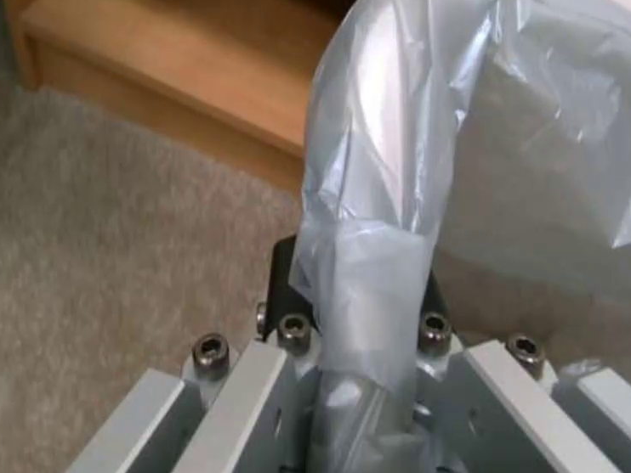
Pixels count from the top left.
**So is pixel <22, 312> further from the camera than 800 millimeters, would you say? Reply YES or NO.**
NO

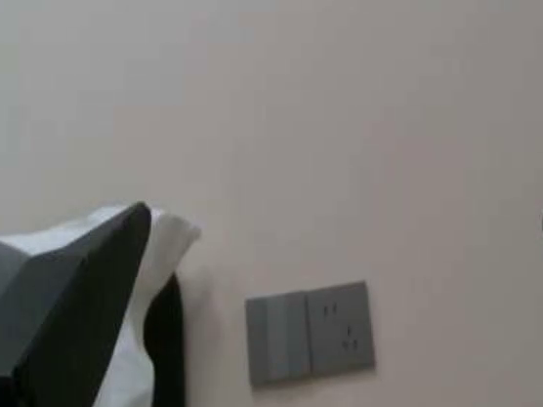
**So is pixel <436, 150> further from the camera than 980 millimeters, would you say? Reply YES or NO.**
NO

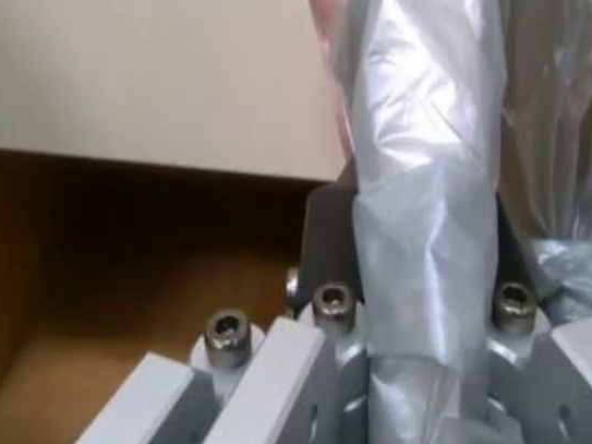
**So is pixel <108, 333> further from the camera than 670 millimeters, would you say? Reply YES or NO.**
NO

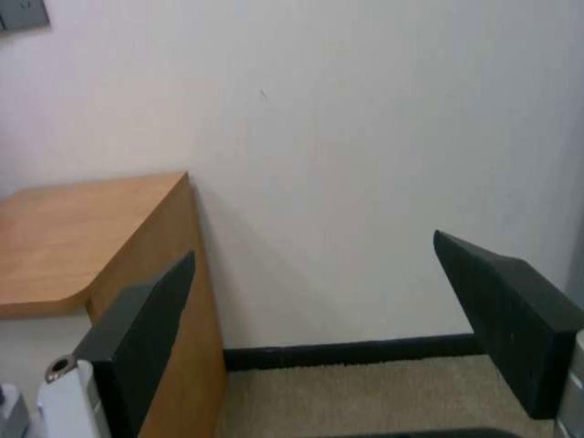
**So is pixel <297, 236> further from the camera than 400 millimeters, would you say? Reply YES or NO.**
YES

